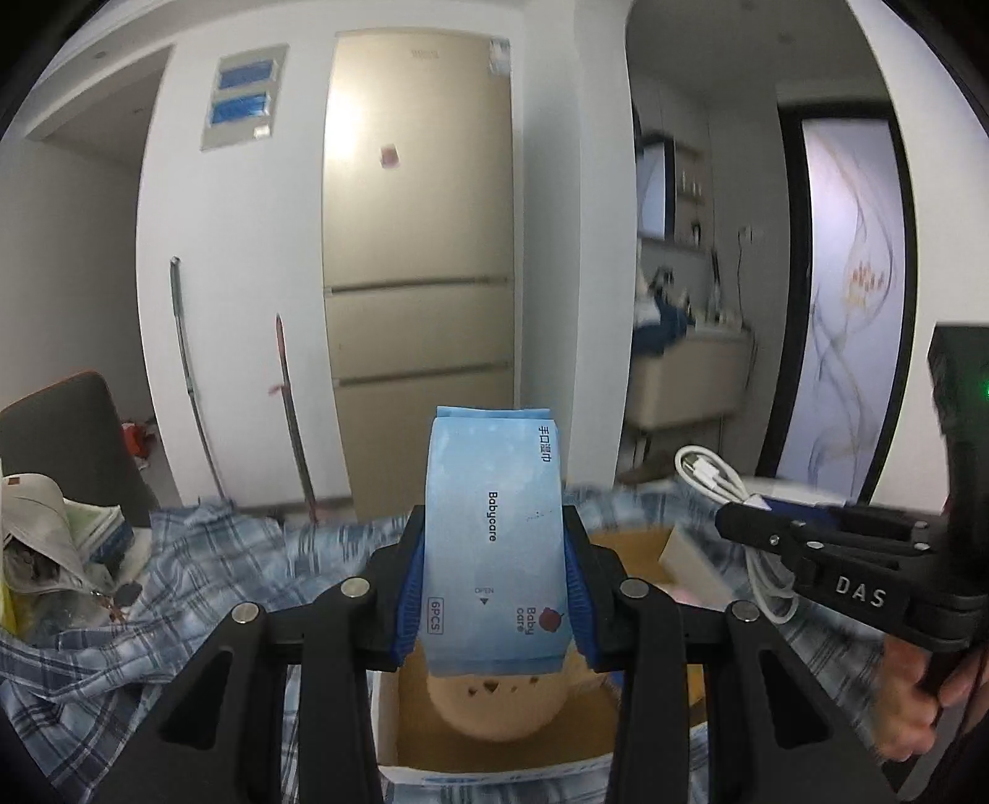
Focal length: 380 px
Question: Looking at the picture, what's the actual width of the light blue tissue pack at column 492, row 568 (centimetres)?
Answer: Around 3.9 centimetres.

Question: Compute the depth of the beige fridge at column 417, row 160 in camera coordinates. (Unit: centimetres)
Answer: Around 81.5 centimetres.

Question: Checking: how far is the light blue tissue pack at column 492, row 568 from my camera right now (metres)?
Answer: Around 0.098 metres.

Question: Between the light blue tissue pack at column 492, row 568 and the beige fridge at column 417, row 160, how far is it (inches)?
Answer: Around 40.5 inches.

